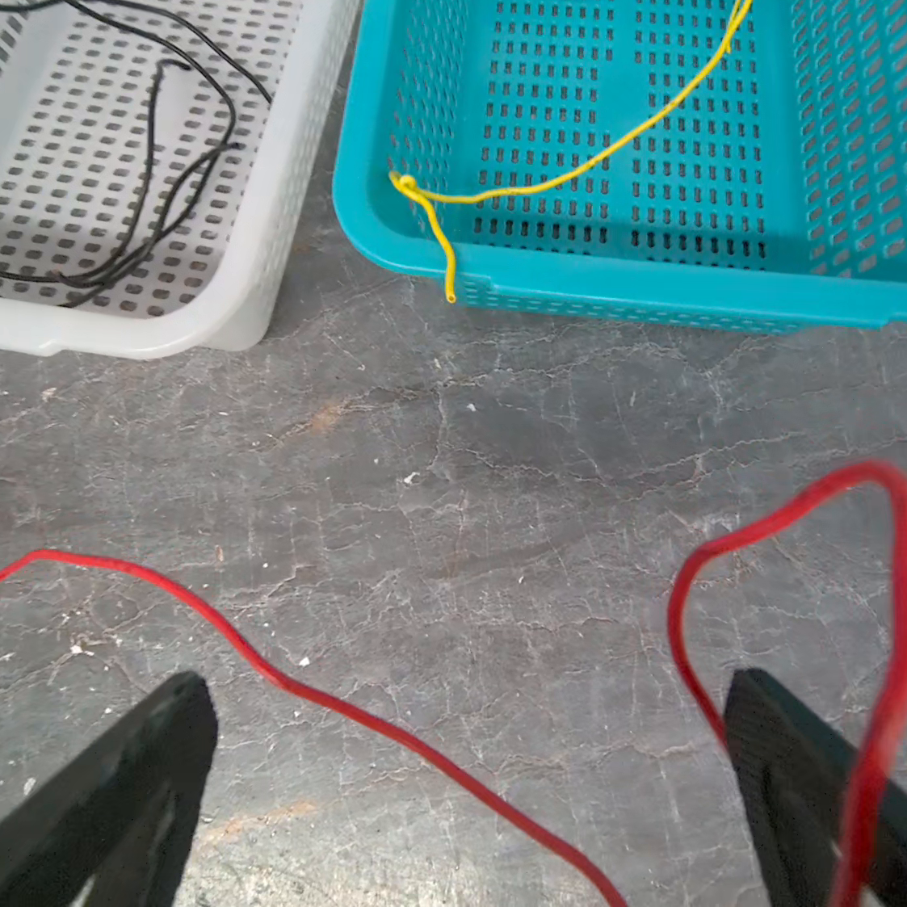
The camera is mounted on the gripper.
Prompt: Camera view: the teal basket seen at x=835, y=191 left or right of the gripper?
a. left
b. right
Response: b

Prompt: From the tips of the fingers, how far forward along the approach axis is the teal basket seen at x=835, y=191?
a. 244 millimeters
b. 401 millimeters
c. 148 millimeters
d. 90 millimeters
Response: a

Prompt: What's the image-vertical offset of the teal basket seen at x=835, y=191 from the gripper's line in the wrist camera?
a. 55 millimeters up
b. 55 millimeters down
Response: a

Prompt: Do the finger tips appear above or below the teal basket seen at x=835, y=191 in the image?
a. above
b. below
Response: b

